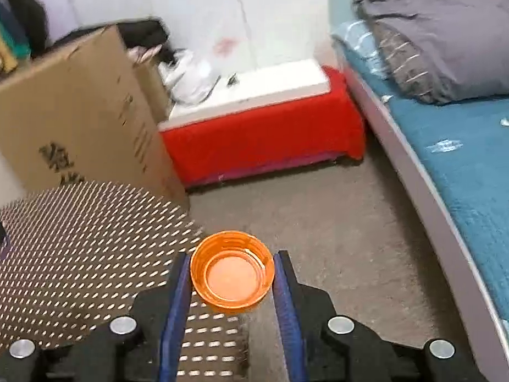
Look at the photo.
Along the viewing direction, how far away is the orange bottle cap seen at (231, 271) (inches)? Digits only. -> 4.8
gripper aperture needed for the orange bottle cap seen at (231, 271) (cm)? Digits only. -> 3.0
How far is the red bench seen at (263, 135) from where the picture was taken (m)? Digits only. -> 1.318
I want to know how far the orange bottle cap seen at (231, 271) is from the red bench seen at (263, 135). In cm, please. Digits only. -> 121.8
